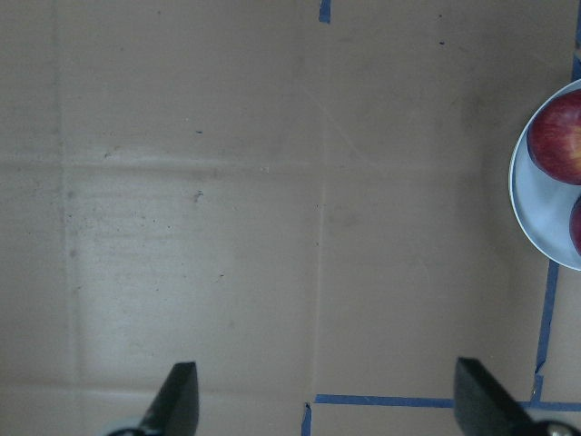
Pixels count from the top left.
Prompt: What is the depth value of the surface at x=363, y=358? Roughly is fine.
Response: Roughly 43 cm.

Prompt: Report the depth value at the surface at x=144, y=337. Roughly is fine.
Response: Maybe 43 cm.

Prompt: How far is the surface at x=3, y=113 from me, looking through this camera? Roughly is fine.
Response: Around 40 cm.

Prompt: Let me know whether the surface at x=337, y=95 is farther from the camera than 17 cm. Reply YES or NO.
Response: YES

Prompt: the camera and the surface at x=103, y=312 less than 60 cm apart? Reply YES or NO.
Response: YES

